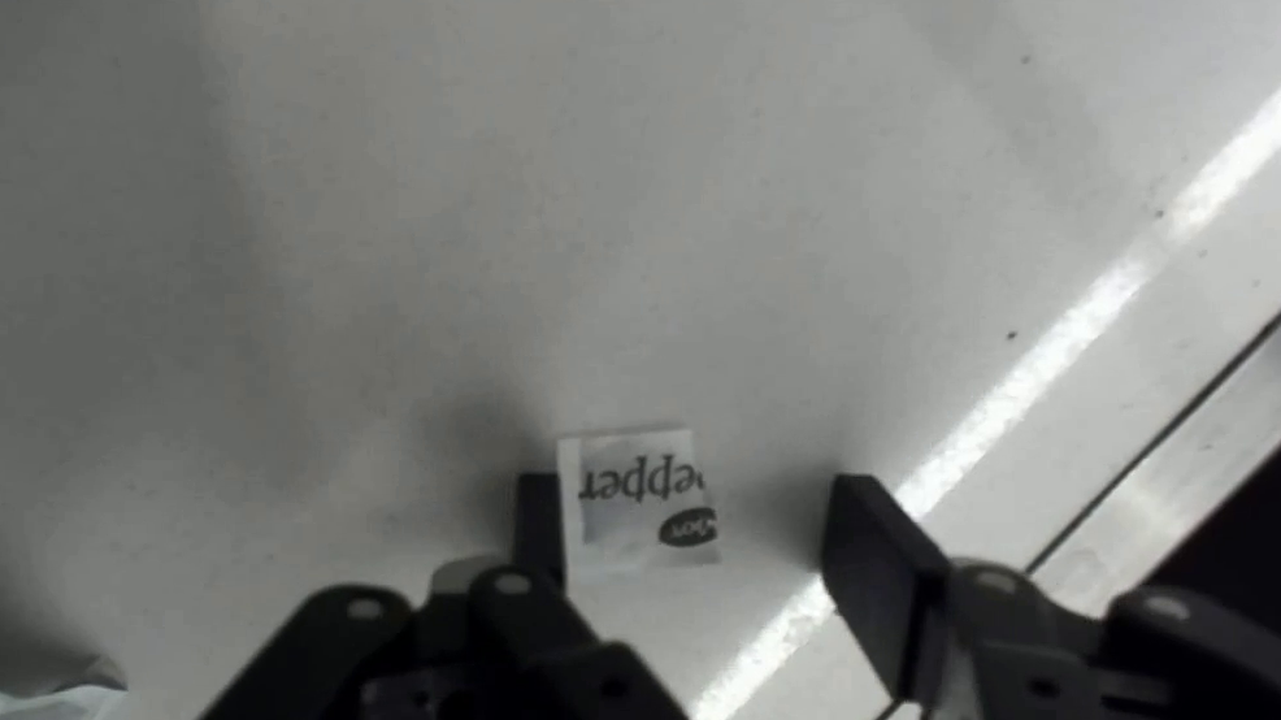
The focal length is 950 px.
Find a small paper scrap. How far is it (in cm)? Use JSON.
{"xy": [639, 517], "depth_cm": 16.8}
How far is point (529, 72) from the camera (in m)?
0.152
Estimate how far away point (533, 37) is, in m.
0.151
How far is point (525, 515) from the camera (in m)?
0.146
